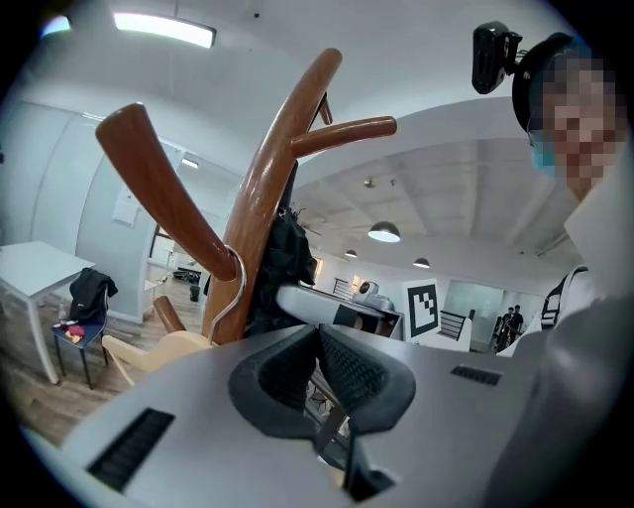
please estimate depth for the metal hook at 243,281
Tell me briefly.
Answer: It's about 90 millimetres away.
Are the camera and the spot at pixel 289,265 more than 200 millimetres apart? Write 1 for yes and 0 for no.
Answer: 0
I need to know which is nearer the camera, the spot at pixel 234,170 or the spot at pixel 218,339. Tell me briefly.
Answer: The spot at pixel 218,339 is nearer.
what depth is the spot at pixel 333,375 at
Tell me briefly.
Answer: Its depth is about 88 millimetres.
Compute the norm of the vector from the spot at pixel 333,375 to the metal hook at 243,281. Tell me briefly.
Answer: Roughly 91 millimetres in a straight line.
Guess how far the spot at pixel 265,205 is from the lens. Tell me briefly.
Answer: It's roughly 100 millimetres from the lens.
